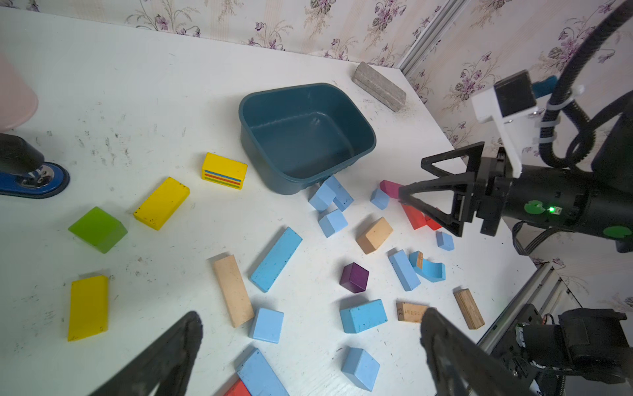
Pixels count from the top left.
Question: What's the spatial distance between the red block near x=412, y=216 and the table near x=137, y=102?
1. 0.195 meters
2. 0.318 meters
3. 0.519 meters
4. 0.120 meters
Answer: 3.

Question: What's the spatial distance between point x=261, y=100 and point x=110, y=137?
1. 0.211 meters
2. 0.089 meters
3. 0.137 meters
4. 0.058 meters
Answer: 1.

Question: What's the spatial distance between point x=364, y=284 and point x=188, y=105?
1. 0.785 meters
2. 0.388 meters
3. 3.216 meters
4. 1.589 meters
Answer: 2.

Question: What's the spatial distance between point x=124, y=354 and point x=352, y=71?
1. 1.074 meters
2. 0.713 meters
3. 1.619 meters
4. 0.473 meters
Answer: 2.

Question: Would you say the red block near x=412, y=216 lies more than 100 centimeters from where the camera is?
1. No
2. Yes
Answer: 1.

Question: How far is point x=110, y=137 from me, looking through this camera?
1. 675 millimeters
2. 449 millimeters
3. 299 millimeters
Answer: 3.

